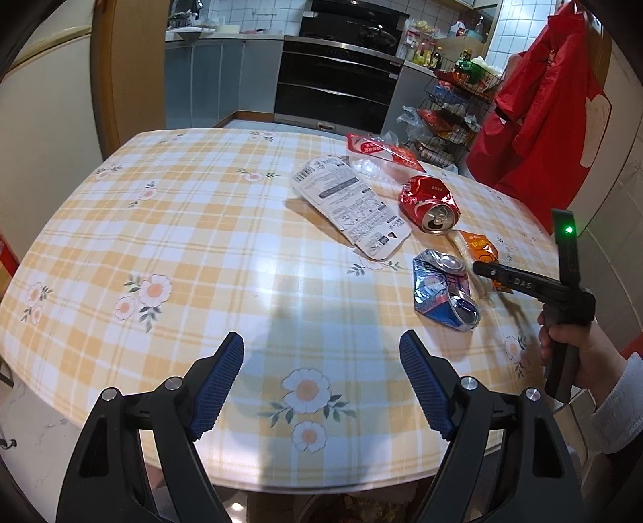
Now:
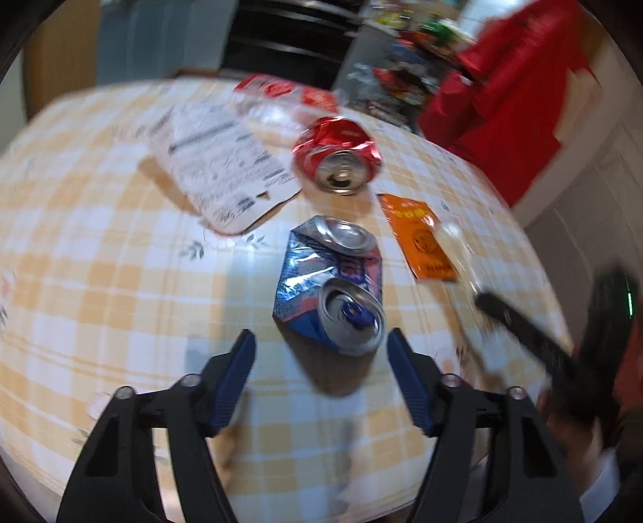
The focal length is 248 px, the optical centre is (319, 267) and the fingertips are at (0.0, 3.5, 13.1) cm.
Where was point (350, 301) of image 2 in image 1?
[462, 299]
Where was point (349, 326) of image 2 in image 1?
[464, 313]
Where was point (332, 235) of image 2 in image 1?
[442, 261]
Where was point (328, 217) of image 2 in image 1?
[433, 250]
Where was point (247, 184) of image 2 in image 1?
[379, 226]
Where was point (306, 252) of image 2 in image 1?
[426, 272]
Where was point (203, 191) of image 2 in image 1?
[353, 229]
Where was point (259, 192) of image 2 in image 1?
[388, 232]
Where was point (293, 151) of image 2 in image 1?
[398, 201]
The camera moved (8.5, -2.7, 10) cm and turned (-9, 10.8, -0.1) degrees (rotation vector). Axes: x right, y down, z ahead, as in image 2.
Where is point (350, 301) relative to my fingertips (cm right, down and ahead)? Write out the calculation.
Match in image 1: (462, 299)
Lens distortion: too large to triangulate
Depth ≈ 15.9 cm
Right of the camera = (x - centre x) * depth / focal length = (350 - 319) * 15.9 / 248 = 2.0 cm
Down from the camera = (y - centre y) * depth / focal length = (301 - 267) * 15.9 / 248 = 2.2 cm
Offset = (right, down, depth) - fingertips = (2.0, 2.2, 15.9) - (0.0, 3.5, 13.1) = (2.0, -1.3, 2.8) cm
Between the fingers? no
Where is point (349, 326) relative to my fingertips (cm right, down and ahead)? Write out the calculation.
Match in image 1: (464, 313)
Lens distortion: too large to triangulate
Depth ≈ 14.7 cm
Right of the camera = (x - centre x) * depth / focal length = (349 - 319) * 14.7 / 248 = 1.8 cm
Down from the camera = (y - centre y) * depth / focal length = (326 - 267) * 14.7 / 248 = 3.5 cm
Offset = (right, down, depth) - fingertips = (1.8, 3.5, 14.7) - (0.0, 3.5, 13.1) = (1.8, 0.0, 1.6) cm
Between the fingers? no
